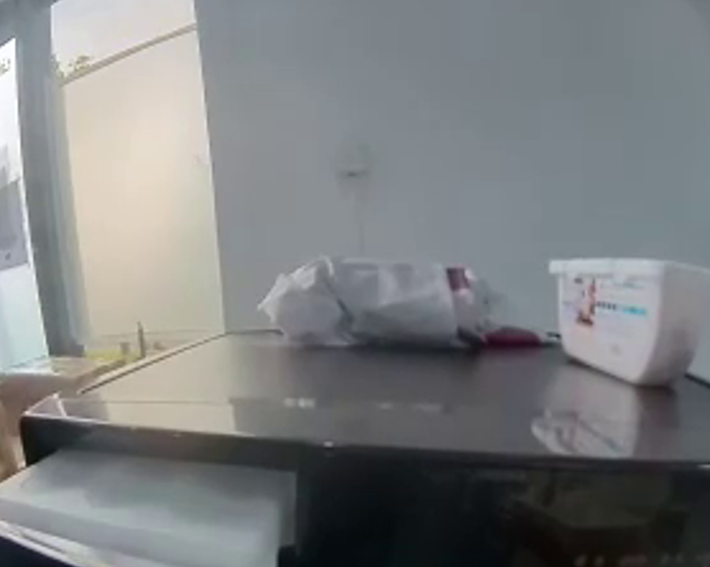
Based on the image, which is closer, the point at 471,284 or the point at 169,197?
the point at 471,284

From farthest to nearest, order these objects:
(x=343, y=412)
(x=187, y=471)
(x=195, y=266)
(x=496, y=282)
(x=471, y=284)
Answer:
(x=195, y=266)
(x=496, y=282)
(x=471, y=284)
(x=343, y=412)
(x=187, y=471)

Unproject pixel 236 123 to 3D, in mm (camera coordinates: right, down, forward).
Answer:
(-293, -453, 1070)

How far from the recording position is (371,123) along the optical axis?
1070 millimetres

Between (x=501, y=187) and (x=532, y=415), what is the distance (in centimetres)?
92.4

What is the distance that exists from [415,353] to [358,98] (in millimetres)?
865

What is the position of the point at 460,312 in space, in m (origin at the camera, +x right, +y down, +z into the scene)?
(0.109, 0.027, 0.426)

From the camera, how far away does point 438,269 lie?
47.7 centimetres

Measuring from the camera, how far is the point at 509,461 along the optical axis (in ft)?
0.53

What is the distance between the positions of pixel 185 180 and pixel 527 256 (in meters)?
1.11

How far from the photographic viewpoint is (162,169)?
4.540 ft

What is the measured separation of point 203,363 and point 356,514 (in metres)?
0.24

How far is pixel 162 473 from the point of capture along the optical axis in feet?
0.55

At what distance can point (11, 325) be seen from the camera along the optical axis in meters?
1.41

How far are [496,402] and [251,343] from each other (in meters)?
0.31

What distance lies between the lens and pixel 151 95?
1.40 meters

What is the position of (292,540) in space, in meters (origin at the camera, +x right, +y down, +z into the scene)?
(-0.022, 0.120, 0.158)

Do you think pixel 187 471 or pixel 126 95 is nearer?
pixel 187 471

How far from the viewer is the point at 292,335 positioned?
0.44 meters

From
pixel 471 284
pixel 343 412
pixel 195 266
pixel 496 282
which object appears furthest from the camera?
pixel 195 266

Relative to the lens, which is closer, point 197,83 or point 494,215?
point 494,215

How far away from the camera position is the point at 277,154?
3.520 feet

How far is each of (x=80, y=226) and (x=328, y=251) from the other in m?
1.12
